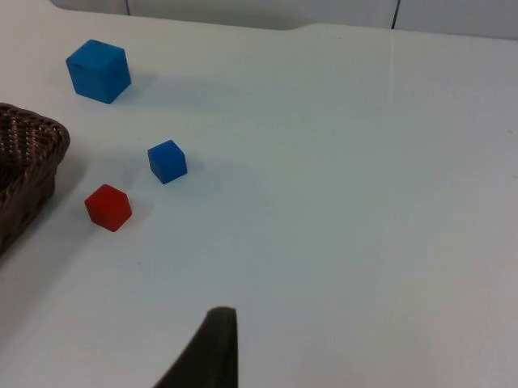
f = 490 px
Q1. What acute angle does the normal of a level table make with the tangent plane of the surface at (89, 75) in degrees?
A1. 2

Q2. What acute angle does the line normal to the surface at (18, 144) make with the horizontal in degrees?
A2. 29

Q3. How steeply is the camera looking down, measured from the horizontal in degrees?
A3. 48

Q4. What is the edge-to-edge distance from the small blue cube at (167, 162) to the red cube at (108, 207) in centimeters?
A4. 4.6

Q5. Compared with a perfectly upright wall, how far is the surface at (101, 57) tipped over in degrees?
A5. 89

